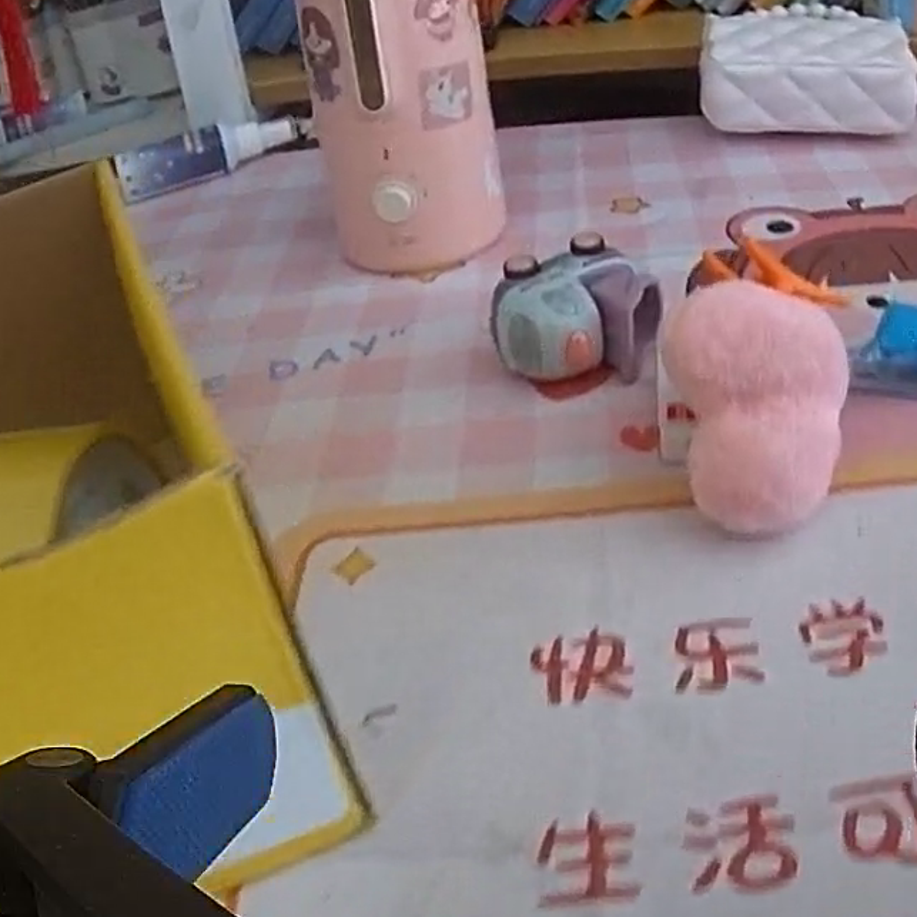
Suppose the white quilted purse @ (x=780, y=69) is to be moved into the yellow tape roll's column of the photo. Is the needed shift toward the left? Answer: yes
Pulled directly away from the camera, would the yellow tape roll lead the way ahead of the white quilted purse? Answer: no
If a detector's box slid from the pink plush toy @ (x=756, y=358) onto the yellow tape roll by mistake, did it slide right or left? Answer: left
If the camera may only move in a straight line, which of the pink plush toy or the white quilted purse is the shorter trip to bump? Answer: the pink plush toy
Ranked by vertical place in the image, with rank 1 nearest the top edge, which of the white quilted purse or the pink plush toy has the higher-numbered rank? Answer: the pink plush toy
